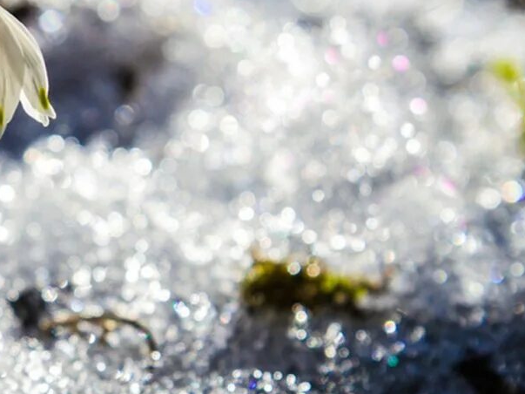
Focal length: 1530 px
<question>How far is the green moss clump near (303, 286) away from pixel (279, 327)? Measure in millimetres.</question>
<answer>approx 13 mm</answer>
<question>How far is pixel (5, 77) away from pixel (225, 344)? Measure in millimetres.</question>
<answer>approx 88 mm</answer>
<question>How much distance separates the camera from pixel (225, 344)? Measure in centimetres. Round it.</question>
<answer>Depth: 30 cm.</answer>
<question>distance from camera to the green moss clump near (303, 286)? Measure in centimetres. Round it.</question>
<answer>It's roughly 32 cm from the lens.</answer>
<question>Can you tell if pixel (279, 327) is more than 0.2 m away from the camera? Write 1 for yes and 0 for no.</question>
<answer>1</answer>
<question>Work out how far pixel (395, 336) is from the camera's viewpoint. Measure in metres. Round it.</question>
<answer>0.31 m or so.</answer>
